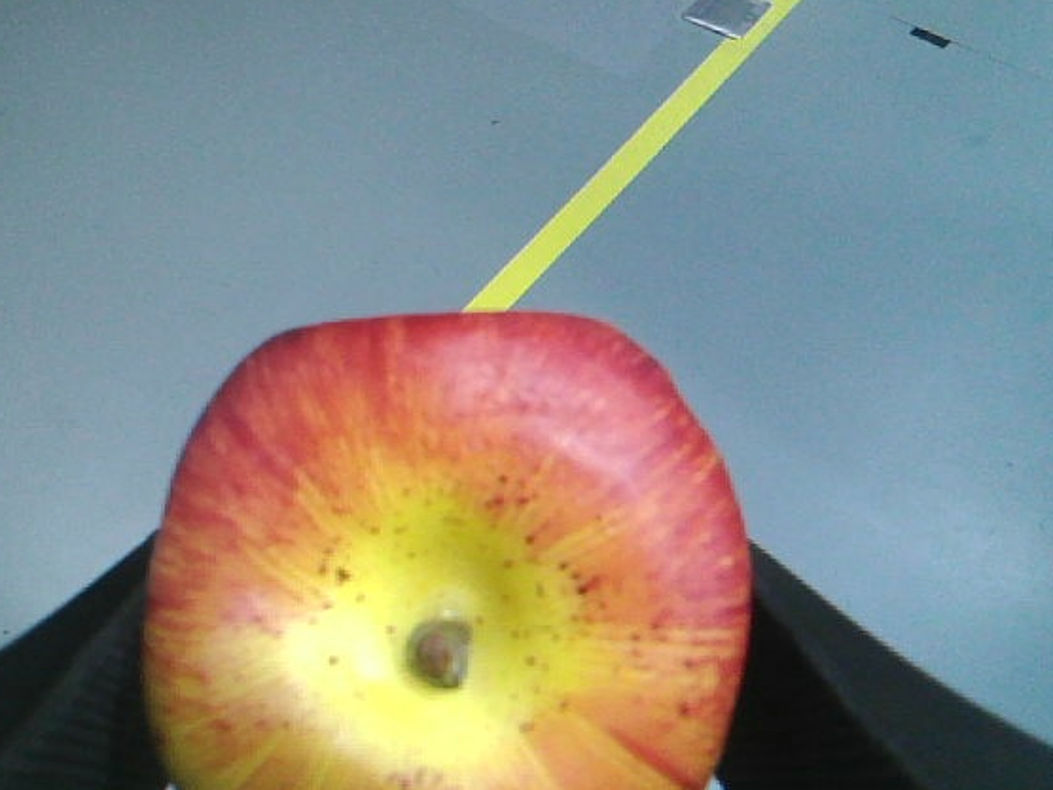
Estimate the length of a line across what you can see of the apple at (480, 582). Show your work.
Real span ≈ 6.1 cm
Edges: (150, 582), (749, 582)
Span in pixels = 749 - 150 = 599 px
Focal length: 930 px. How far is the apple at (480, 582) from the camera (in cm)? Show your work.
Distance = focal length · real span / span in pixels = 930 · 6.1 / 599 = 9.5 cm
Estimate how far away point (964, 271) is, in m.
1.347
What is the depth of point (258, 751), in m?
0.087
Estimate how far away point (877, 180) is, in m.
1.451
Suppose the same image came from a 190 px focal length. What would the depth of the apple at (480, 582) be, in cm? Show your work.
Distance = focal length · real span / span in pixels = 190 · 6.1 / 599 = 1.9 cm
